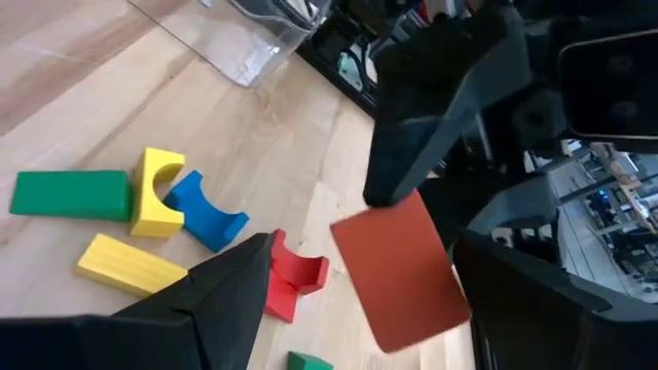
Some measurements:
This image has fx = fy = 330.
<question>With only the camera's flash as light, would the orange-red block located at (412, 299) receive less flash light than the long yellow brick located at (113, 262)?</question>
<answer>No</answer>
<question>A curtain drawn sideways across the camera's view hides the orange-red block located at (412, 299) sooner than the long yellow brick located at (113, 262). Was it drawn from the left or right?</question>
<answer>Right</answer>
<question>Interpolating halfway from the long yellow brick located at (113, 262) toward the orange-red block located at (412, 299), is the new point to the right or left of where you started?</question>
<answer>Right</answer>
